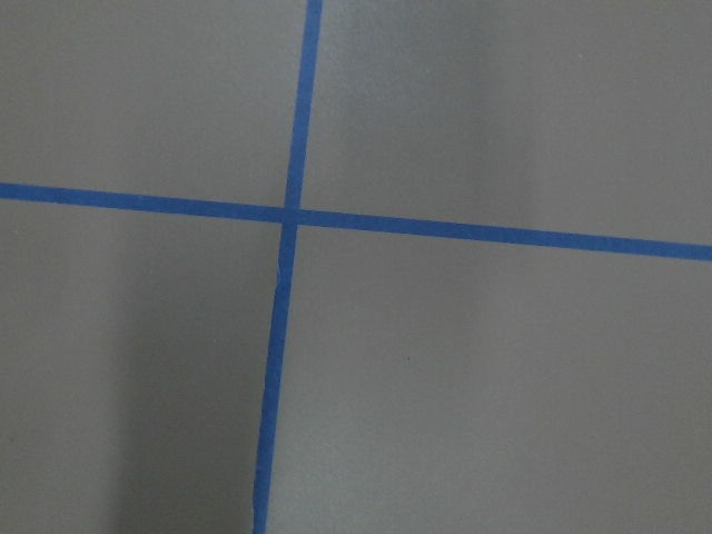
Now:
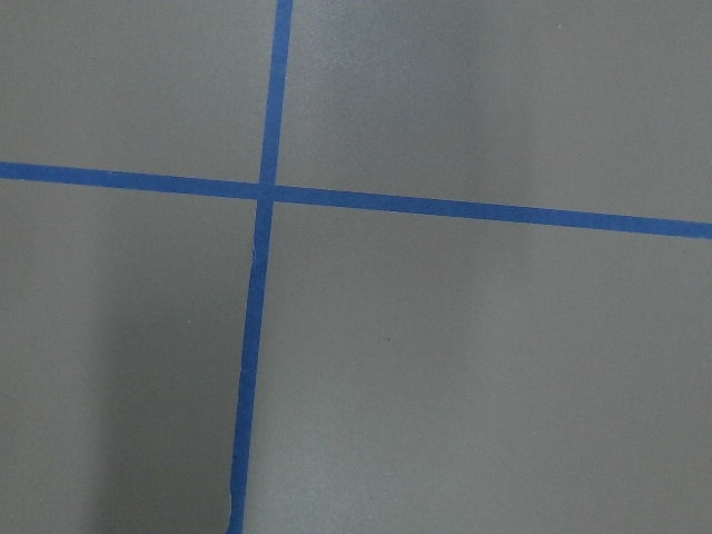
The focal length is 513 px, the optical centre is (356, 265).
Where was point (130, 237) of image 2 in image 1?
[160, 258]
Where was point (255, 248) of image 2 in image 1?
[279, 270]
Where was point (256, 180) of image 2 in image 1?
[282, 205]
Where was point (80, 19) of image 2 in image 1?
[114, 47]
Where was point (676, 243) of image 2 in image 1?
[689, 269]
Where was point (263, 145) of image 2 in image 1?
[288, 170]
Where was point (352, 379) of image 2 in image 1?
[371, 398]
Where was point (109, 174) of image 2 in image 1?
[140, 197]
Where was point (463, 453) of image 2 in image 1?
[479, 471]
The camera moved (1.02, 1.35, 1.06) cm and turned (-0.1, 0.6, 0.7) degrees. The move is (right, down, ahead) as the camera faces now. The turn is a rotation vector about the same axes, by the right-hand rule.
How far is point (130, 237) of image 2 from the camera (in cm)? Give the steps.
Same point in image 1: (160, 258)
Lens distortion: small
Without the rotation = (160, 258) rotated by (0.1, -0.6, -0.7) degrees = (154, 260)
Disparity in x = 154 - 130 = 24 px
Pixels from centre = 154 - 356 = -202 px
Depth = (focal length * move right - pixels from centre * move ahead) / disparity = (513 * 1.02 - (-202) * 1.06) / 24 = (523.26 - (-214.12)) / 24 = 737.38 / 24 = 30.7 cm
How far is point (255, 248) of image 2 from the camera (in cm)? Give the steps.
Same point in image 1: (279, 270)
Lens distortion: small
Without the rotation = (279, 270) rotated by (0.1, -0.6, -0.7) degrees = (274, 270)
Disparity in y = 270 - 248 = 22 px
Pixels from centre = 270 - 265 = 5 px
Depth = (focal length * move down - pixels from centre * move ahead) / disparity = (513 * 1.35 - 5 * 1.06) / 22 = (692.55 - 5.3) / 22 = 687.25 / 22 = 31.2 cm
